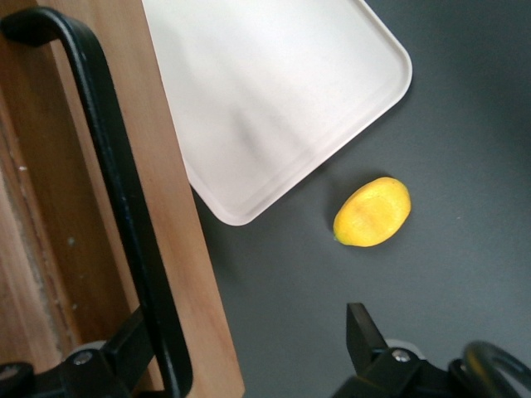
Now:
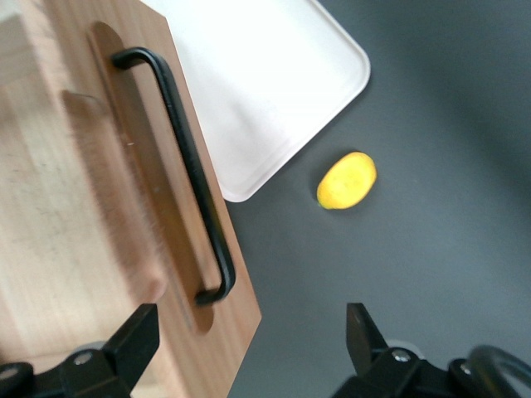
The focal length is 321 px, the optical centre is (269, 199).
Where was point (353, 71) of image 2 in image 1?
[391, 75]
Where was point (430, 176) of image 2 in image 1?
[479, 213]
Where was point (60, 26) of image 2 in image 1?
out of view
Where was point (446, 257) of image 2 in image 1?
[493, 316]
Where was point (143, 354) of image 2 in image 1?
on the gripper
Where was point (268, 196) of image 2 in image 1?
[272, 222]
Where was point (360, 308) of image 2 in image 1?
on the gripper
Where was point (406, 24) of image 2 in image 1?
[465, 17]
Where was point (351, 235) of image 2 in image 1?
[372, 277]
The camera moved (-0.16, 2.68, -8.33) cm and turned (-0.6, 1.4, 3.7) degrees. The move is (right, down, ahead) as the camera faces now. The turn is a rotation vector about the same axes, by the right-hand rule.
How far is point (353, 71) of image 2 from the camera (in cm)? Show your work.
Match in image 1: (391, 75)
Lens distortion: small
Without the rotation = (391, 75) rotated by (0.6, -1.4, -3.7) degrees = (374, 65)
Shift in x = 374 - 353 = 21 px
Pixels from centre = 374 - 269 = 105 px
Depth = (focal length * move right - pixels from centre * move ahead) / shift = (321 * (-0.16) - 105 * (-8.33)) / 21 = (-51.36 - (-874.65)) / 21 = 823.29 / 21 = 39.2 cm
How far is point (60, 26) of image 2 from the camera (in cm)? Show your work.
Match in image 1: out of view, so can't triangulate
Depth by eye ~ 15.7 cm
